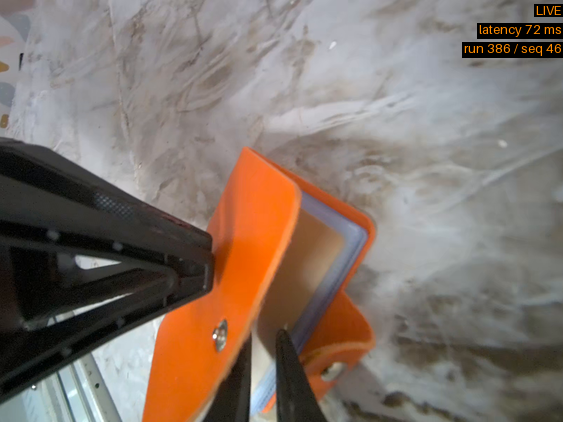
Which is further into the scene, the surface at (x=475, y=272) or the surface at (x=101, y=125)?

surface at (x=101, y=125)

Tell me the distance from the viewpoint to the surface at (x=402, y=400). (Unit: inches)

3.6

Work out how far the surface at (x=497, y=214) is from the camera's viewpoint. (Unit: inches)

3.2

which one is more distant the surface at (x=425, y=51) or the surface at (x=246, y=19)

surface at (x=246, y=19)

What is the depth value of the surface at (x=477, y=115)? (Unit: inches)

3.4

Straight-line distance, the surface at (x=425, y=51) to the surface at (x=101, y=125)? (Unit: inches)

10.0

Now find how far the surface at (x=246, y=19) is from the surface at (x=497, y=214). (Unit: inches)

5.9

